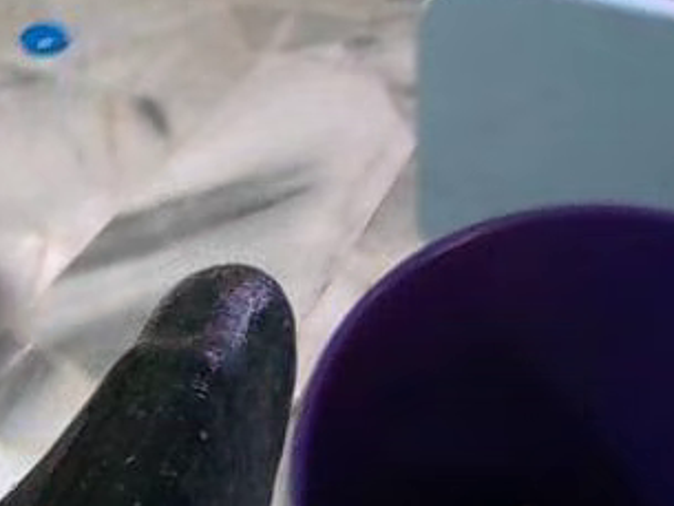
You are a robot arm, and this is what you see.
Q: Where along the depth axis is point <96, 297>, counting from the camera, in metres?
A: 1.157 m
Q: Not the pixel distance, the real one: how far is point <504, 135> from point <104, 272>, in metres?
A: 0.780 m
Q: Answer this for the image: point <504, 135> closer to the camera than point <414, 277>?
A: no
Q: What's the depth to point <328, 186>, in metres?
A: 1.290 m
